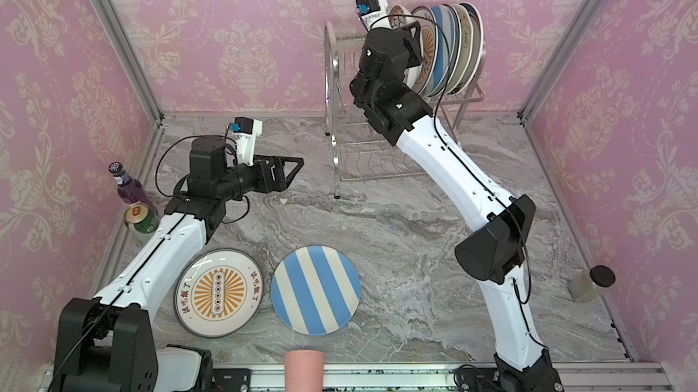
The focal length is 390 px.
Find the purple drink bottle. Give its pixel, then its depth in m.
(130, 190), 0.893 m
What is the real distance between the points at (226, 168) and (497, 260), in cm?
45.7
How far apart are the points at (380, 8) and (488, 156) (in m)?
0.664
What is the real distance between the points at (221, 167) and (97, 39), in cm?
57.8
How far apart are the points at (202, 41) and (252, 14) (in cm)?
17.0
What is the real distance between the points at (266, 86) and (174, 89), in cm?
29.0
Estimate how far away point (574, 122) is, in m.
1.055
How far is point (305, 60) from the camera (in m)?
1.104
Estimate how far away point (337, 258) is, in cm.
92.3
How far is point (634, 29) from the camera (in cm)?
85.1
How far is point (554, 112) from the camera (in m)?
1.140
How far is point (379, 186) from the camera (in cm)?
106.6
